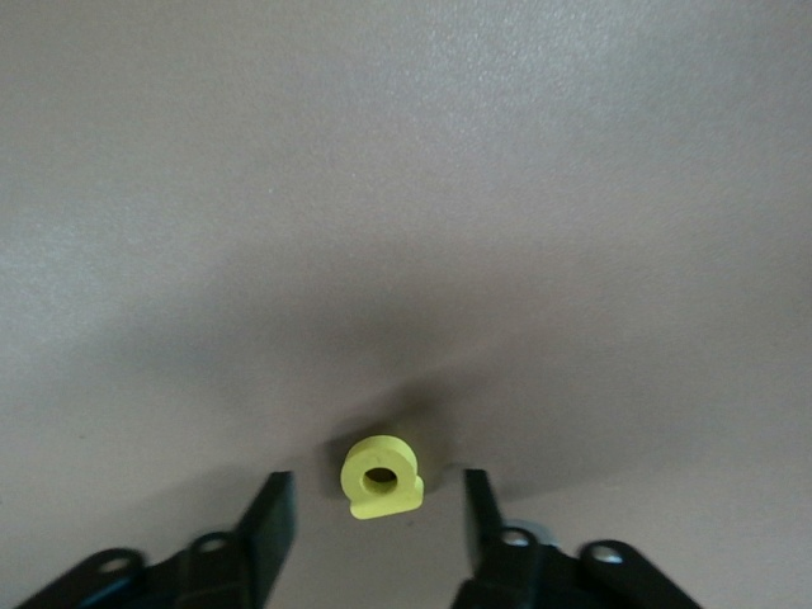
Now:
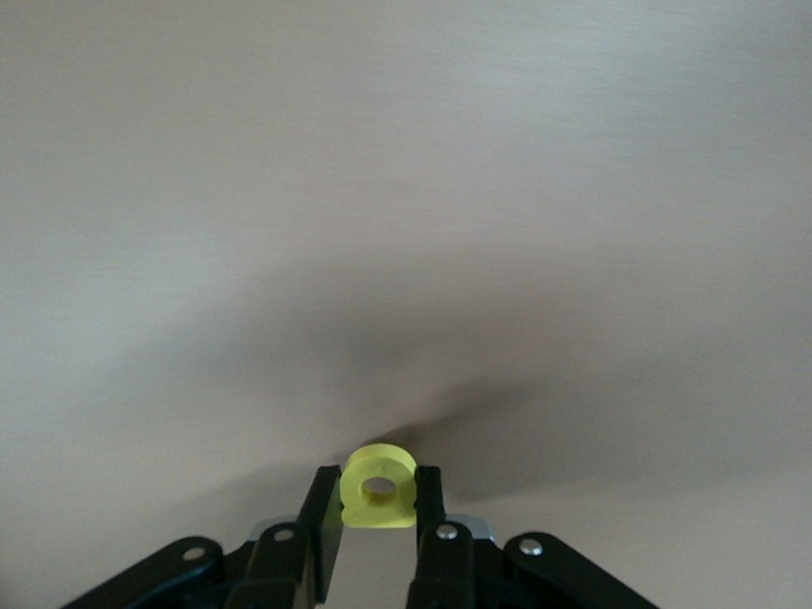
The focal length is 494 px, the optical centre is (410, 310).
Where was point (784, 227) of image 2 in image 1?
[629, 202]
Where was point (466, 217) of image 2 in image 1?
[325, 189]
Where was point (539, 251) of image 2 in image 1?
[399, 224]
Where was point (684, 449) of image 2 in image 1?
[546, 420]
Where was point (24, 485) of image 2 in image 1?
out of view
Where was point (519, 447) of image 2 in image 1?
[388, 422]
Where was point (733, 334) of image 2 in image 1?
[587, 306]
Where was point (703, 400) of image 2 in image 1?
[562, 371]
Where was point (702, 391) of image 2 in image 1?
[560, 363]
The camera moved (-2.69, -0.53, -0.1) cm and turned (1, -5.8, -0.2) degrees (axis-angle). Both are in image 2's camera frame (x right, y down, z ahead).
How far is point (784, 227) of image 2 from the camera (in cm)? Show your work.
In image 1: (629, 202)
Lens distortion: small
Corrected for the turn = (629, 202) rotated by (-1, 5.8, 0.2) degrees = (691, 206)
Disparity in x = 691 − 784 = -93 px
Pixels from centre = 691 − 410 = 281 px
Depth = (focal length × move right − pixels from centre × move ahead) ÷ disparity = (494 × (-2.69) − 281 × (-0.1)) ÷ (-93) = (-1328.86 − (-28.1)) ÷ (-93) = -1300.76 ÷ (-93) = 14.0 cm
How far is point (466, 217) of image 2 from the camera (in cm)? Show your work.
In image 1: (325, 189)
Lens distortion: small
Corrected for the turn = (325, 189) rotated by (-1, 5.8, 0.2) degrees = (376, 199)
Disparity in x = 376 − 466 = -90 px
Pixels from centre = 376 − 410 = -34 px
Depth = (focal length × move right − pixels from centre × move ahead) ÷ disparity = (494 × (-2.69) − (-34) × (-0.1)) ÷ (-90) = (-1328.86 − 3.4) ÷ (-90) = -1332.26 ÷ (-90) = 14.8 cm
